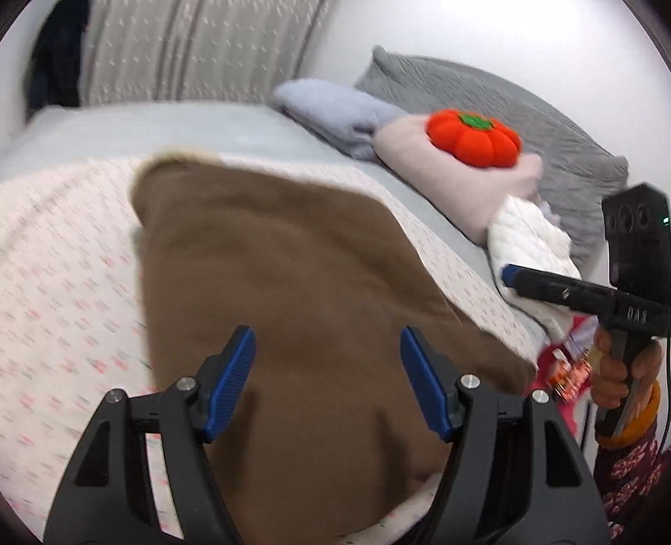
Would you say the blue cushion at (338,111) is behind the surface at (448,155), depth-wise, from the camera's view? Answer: yes
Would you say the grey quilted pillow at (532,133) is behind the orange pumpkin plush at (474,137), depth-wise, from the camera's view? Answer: yes
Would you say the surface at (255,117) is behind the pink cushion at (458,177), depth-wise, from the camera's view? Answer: yes
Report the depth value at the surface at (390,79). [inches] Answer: Depth: 51.7 inches.
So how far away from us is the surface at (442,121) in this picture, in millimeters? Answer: About 761 millimeters from the camera.
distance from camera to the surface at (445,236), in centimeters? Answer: About 65.2 centimeters from the camera.
